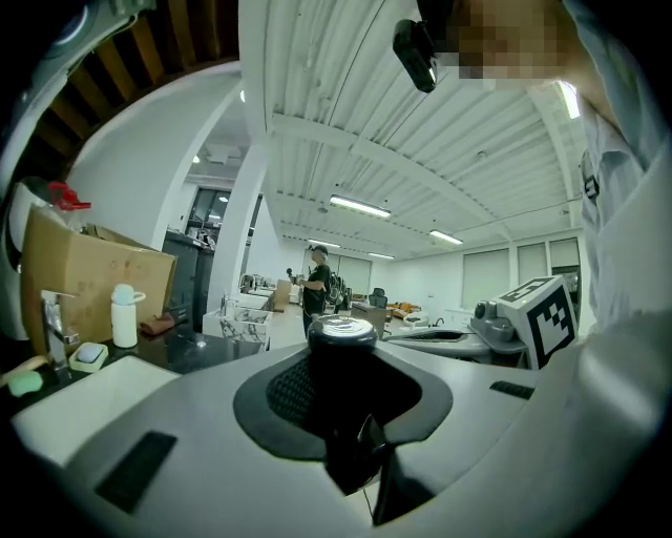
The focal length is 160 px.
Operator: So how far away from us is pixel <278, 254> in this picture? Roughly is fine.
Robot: 560 cm
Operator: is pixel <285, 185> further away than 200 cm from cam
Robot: Yes
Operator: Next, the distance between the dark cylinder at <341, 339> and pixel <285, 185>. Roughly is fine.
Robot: 338 cm
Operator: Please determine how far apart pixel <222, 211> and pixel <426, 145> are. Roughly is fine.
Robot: 733 cm
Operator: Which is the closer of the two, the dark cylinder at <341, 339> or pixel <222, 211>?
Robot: The dark cylinder at <341, 339>
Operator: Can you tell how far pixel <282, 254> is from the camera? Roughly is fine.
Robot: 558 cm
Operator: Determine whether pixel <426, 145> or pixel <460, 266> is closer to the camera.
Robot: Pixel <426, 145>
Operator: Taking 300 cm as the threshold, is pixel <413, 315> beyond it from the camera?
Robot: Yes
